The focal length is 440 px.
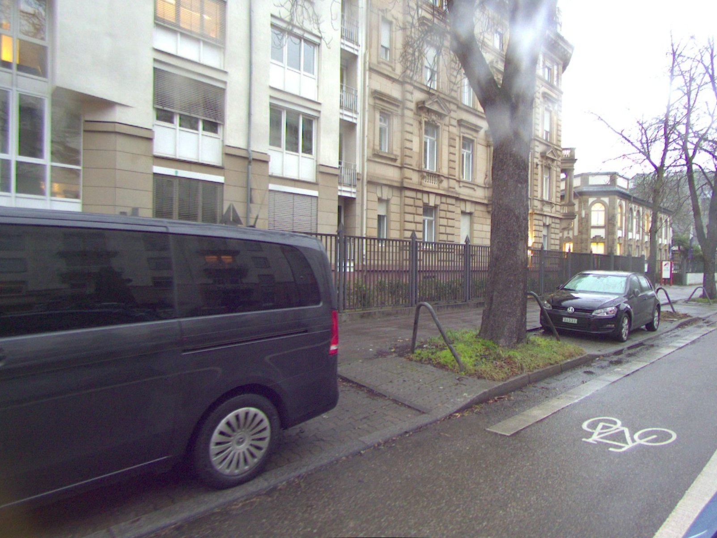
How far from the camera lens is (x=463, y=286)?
14.5 m

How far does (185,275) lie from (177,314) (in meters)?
0.25

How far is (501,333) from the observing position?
23.0 ft

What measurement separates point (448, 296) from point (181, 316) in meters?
11.2

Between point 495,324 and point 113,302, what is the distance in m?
5.79

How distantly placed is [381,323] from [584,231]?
36.0m

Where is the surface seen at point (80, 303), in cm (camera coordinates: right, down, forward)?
(-160, 19, 265)

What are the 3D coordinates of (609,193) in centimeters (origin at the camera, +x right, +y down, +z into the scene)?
(2260, -654, 3882)

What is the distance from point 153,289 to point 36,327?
2.02 feet

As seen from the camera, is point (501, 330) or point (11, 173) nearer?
point (501, 330)

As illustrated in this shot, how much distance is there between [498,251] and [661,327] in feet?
22.5

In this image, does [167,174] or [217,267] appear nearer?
[217,267]

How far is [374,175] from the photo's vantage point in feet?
61.4

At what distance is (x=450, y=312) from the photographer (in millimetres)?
12349

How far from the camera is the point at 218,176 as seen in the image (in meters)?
14.4

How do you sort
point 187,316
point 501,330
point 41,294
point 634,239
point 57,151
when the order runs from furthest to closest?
point 634,239 → point 57,151 → point 501,330 → point 187,316 → point 41,294

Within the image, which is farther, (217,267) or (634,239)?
(634,239)

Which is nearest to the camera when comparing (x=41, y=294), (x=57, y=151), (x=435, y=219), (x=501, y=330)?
(x=41, y=294)

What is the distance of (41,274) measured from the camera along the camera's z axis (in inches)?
97.0

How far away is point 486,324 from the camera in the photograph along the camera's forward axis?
7.30 metres

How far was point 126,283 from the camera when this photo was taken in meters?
2.76

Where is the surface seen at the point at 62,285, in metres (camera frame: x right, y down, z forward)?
(-1.63, 0.09, 2.55)

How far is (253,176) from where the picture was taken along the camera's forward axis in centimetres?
1522
